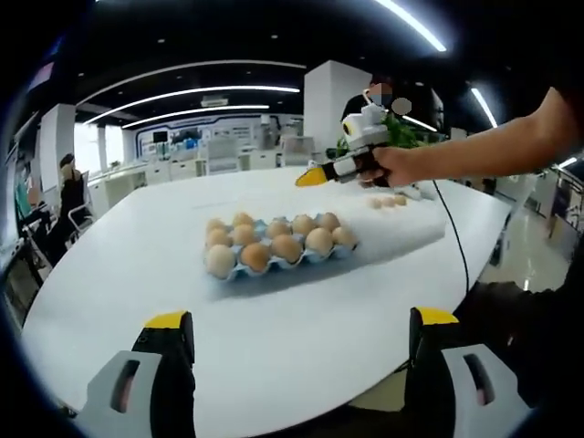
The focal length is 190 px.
- How far does pixel column 135, row 192 lie from the point of view of this shot?
- Around 76.1 cm
- So which is further, pixel column 240, row 252 or pixel column 266, row 170?
- Pixel column 266, row 170
- In this picture, how far from the camera is pixel column 428, row 196?
- Around 70.7 cm
- So is pixel column 341, row 105 further from the camera than 600 cm, would you say?
- No
- Let me know the depth of pixel column 463, row 215.
- Around 53.3 cm
